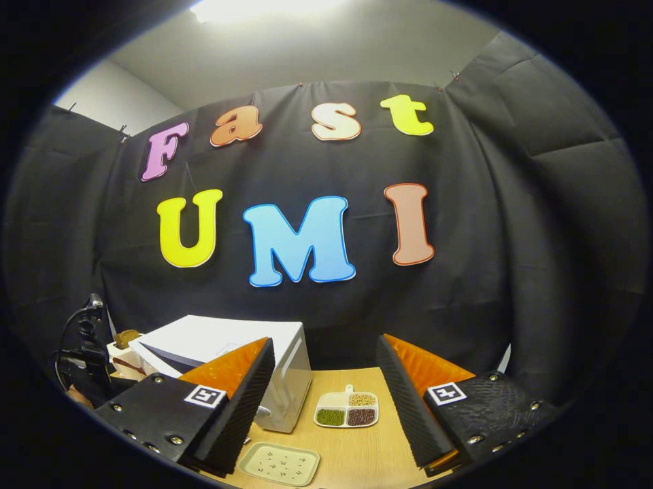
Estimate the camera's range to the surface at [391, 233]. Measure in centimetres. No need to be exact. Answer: 68
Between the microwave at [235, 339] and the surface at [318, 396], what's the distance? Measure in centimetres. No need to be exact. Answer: 30
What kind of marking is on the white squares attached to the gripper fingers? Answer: Each white square has a blocky black-and-white marker pattern on it.
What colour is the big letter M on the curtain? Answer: Light blue
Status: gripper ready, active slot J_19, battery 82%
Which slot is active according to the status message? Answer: The active slot is J_19.
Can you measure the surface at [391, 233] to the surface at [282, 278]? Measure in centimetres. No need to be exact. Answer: 39
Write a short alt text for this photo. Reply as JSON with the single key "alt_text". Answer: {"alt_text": "Fisheye view past two gripper fingers towards a table with a white appliance and two small trays, in front of a dark curtain with cut-out letters."}
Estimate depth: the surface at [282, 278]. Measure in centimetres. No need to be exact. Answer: 68
